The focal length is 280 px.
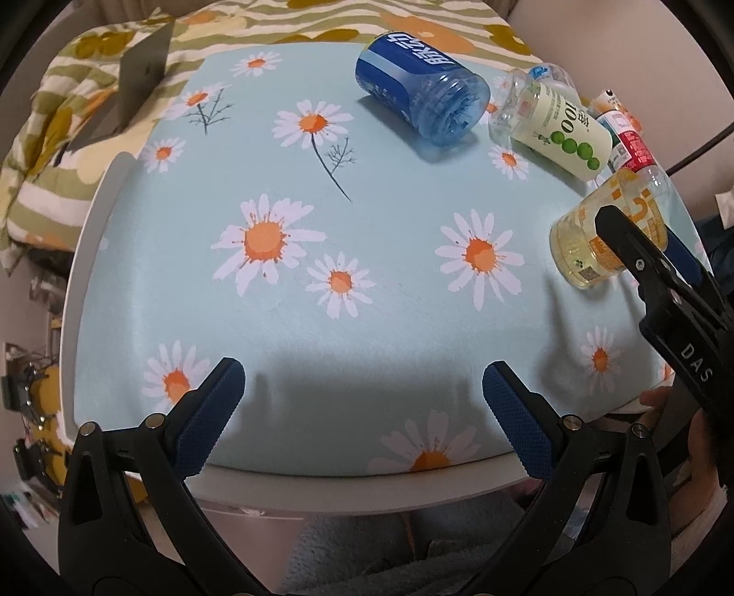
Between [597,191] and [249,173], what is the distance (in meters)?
0.235

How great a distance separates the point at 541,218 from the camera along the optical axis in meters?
0.186

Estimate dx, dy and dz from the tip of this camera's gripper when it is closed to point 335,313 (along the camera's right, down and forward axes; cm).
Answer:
(-1.6, -1.7, 1.8)

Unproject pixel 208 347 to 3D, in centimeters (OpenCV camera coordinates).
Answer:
(-8.5, 3.6, 13.5)

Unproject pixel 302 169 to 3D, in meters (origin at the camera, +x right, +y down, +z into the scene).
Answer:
(-0.042, -0.074, 0.175)

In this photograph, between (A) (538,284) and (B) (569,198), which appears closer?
(A) (538,284)

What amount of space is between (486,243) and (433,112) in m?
0.092

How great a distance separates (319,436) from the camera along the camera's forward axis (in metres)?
0.127

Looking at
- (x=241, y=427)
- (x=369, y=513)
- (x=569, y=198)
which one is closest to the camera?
(x=369, y=513)

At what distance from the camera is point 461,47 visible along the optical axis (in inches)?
19.38

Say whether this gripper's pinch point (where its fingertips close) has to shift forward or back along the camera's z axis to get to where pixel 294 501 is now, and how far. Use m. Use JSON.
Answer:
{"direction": "back", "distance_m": 0.038}

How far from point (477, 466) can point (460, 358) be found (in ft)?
0.214

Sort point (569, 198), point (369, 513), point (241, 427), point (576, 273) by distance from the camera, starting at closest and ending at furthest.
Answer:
1. point (369, 513)
2. point (241, 427)
3. point (576, 273)
4. point (569, 198)

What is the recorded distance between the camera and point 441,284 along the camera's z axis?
160mm

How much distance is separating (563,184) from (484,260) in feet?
0.444

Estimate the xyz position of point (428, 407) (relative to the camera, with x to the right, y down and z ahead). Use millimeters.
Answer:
(34, 67, 137)

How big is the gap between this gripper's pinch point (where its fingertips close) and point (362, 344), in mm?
15

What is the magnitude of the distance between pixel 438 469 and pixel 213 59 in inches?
16.98

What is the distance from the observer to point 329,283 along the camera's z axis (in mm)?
154

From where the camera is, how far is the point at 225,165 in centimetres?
17.1

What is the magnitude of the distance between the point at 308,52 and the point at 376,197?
0.212 meters

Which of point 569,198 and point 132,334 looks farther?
point 569,198

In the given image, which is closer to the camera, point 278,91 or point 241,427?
point 241,427

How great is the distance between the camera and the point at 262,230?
0.522 feet

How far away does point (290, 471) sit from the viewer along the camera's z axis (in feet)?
0.389

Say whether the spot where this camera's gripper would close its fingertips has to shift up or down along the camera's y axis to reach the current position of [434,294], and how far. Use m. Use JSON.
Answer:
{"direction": "up", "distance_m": 0.027}

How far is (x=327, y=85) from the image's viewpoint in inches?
8.17
